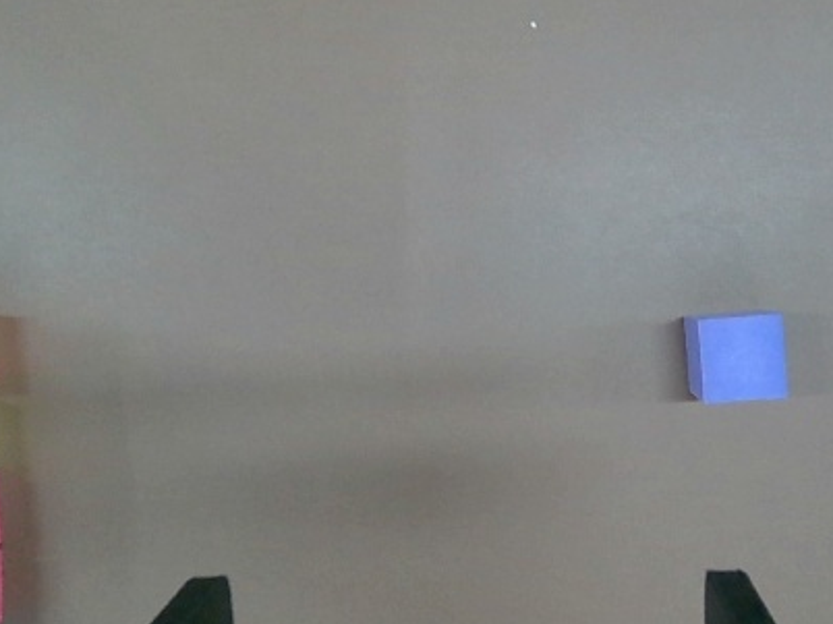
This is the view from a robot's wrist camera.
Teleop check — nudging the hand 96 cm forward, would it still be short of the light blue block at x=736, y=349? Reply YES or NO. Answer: NO
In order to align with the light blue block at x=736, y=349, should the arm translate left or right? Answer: Right
